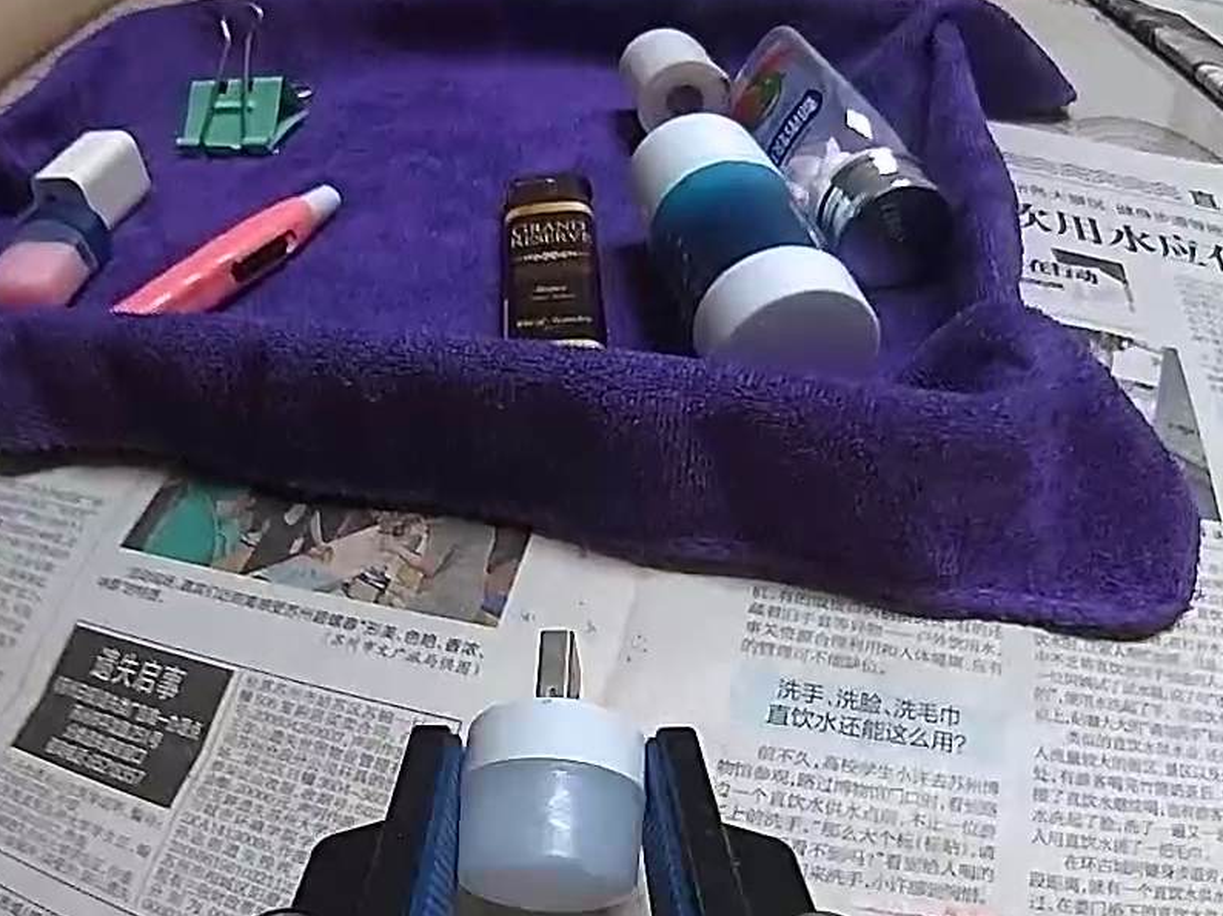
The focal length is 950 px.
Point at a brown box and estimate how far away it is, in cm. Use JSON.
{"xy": [553, 260], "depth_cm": 22.0}
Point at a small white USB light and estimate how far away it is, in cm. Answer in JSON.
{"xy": [550, 807], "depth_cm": 10.5}
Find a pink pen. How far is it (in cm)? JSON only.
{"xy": [234, 253], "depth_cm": 23.5}
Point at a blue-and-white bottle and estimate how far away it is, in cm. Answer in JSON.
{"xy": [750, 237], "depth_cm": 18.2}
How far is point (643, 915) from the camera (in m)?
0.14
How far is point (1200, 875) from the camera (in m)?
0.13
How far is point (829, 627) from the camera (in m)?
0.17
